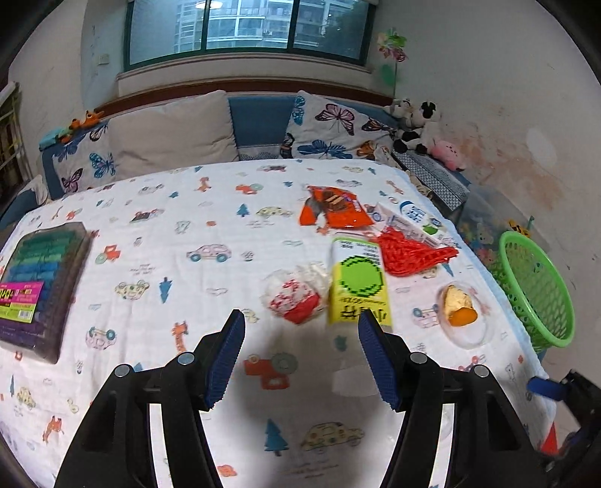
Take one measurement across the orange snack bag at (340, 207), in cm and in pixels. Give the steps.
Actual size ≈ 8.7 cm
Edge pixels: (304, 205), (365, 210)
Size in pixels = sqrt((365 - 304)^2 + (210 - 205)^2) = 61 px
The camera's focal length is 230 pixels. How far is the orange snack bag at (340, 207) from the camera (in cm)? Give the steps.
Distance = focal length * actual size / size in pixels = 230 * 8.7 / 61 = 32.8 cm
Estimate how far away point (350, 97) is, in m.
1.248
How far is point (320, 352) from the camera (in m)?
0.197
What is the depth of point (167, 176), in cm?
38.3
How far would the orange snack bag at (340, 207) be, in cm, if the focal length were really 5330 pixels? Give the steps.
Distance = focal length * actual size / size in pixels = 5330 * 8.7 / 61 = 760.2 cm
